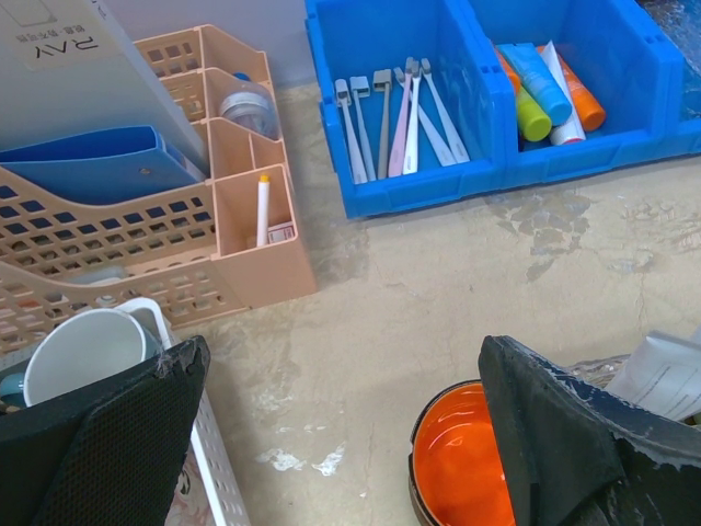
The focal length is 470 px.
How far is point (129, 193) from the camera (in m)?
0.394
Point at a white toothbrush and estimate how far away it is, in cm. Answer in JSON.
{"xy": [457, 145], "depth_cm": 50.5}
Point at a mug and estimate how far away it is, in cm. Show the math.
Location: (99, 344)
Opposite edges: (1, 381), (142, 326)
Size in the image = sqrt((142 - 1)**2 + (381 - 326)**2) = 151 px
Actual size ~ 10.8 cm
Distance = focal length * actual size / size in the image = 470 * 10.8 / 151 = 33.6 cm
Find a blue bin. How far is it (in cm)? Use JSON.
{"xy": [618, 49], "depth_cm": 45.9}
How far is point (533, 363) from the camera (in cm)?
11.8
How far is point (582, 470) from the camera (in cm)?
8.8
